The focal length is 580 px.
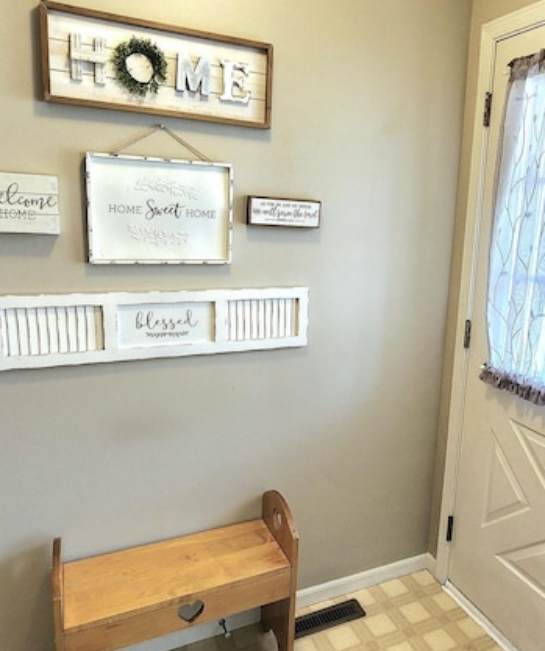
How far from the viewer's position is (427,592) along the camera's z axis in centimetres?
227

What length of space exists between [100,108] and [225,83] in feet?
1.18

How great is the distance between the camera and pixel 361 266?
208 cm

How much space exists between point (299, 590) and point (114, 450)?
0.95 meters

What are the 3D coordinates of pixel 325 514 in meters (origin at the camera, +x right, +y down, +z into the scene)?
(0.21, 0.73, 2.18)

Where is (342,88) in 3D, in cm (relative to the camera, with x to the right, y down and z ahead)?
(24, -76, 195)

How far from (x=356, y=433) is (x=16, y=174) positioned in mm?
1368

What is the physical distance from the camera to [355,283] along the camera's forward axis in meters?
2.08

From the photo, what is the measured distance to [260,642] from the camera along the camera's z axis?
203cm

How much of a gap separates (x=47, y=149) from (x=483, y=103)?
1409 mm

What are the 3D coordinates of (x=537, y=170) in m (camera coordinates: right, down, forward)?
(0.82, -0.47, 1.74)

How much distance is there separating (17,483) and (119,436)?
0.98ft

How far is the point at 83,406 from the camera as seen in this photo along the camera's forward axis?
1793 mm

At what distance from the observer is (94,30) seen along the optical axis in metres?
1.65

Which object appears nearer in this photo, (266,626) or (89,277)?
(89,277)

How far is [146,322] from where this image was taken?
1813mm

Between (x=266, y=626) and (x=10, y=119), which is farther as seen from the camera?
(x=266, y=626)

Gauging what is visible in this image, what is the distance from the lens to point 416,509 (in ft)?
7.75

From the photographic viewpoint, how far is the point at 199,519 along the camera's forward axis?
1987 millimetres

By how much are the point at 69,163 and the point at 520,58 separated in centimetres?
138

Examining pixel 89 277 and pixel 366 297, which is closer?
pixel 89 277
